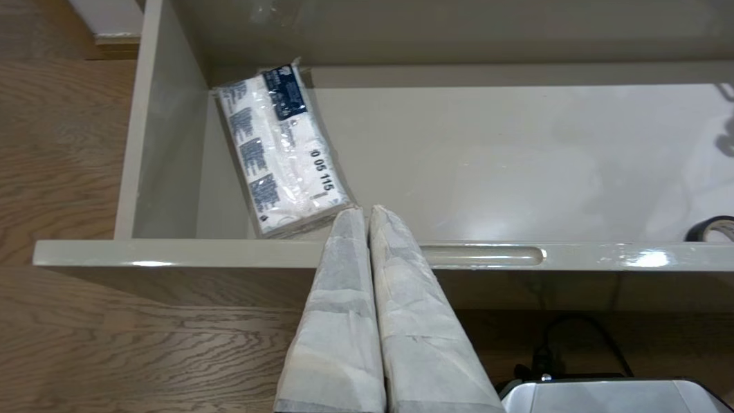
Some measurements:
Q: How far back from the lens is the tissue pack @ (279, 148)?
A: 50.6 cm
Q: To pick up the tissue pack @ (279, 148), how wide is it across?
A: 10.3 cm
Q: Guess the length of the tissue pack @ (279, 148).
A: 19.4 cm
